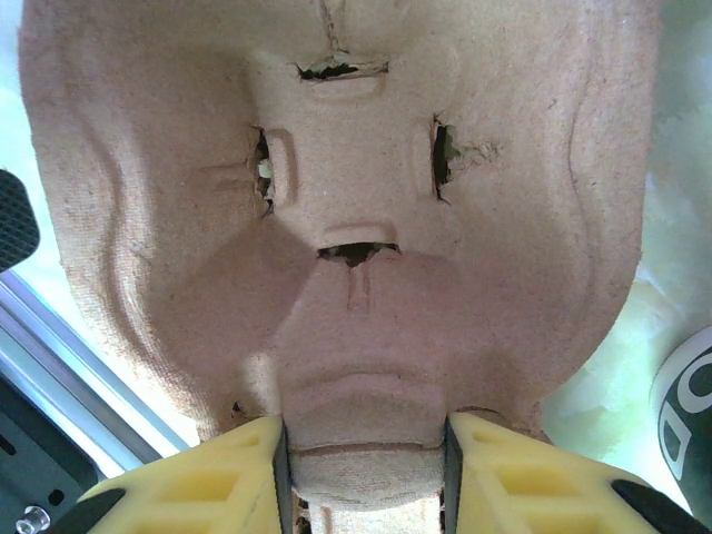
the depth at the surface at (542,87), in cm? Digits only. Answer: 7.7
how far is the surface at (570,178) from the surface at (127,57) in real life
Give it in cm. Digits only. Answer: 8.2
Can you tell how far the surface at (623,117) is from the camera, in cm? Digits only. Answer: 7.0
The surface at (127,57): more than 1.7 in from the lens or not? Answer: yep
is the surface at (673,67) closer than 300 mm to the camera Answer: yep
